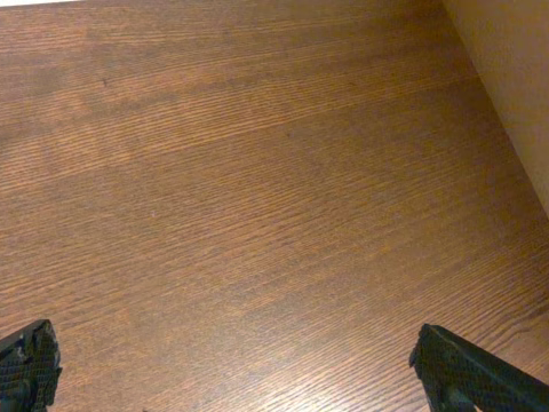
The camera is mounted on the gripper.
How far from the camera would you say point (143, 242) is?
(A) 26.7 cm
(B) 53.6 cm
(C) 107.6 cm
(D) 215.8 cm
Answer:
(A) 26.7 cm
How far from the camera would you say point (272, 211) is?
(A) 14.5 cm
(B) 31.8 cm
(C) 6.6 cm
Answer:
(B) 31.8 cm
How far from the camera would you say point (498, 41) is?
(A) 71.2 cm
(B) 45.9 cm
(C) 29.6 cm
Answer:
(B) 45.9 cm
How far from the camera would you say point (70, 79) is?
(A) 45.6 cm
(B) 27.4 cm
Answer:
(B) 27.4 cm
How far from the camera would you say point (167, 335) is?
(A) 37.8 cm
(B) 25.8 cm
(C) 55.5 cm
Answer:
(B) 25.8 cm
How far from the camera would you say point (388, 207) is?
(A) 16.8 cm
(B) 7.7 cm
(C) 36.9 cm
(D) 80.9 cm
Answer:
(C) 36.9 cm
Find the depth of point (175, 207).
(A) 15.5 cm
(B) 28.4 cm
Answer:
(B) 28.4 cm
